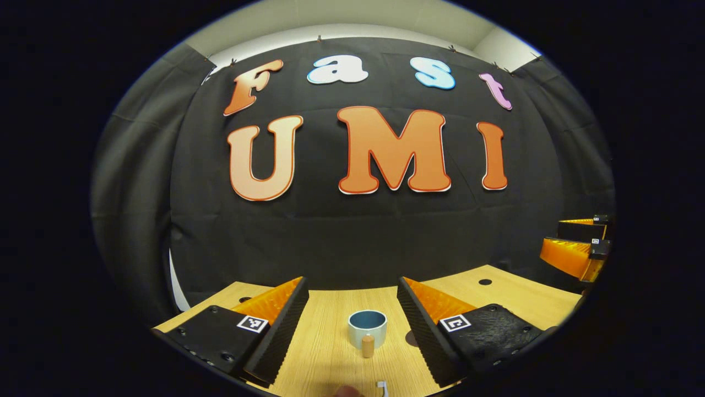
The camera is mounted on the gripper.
Q: How far is the point at (309,127) from where the picture was taken?
[1] 48.5 cm [2] 22.9 cm
A: [1] 48.5 cm
Q: Looking at this photo, what's the depth of the point at (303,94)?
[1] 20.3 cm [2] 31.4 cm [3] 48.4 cm
A: [3] 48.4 cm
Q: What's the z-distance of the point at (406,128) from the camera?
[1] 48.8 cm [2] 11.5 cm [3] 100.7 cm [4] 23.6 cm
A: [1] 48.8 cm
Q: what is distance of the point at (247,231) to the camera
[1] 102.3 cm [2] 50.8 cm [3] 206.3 cm [4] 415.7 cm
A: [2] 50.8 cm
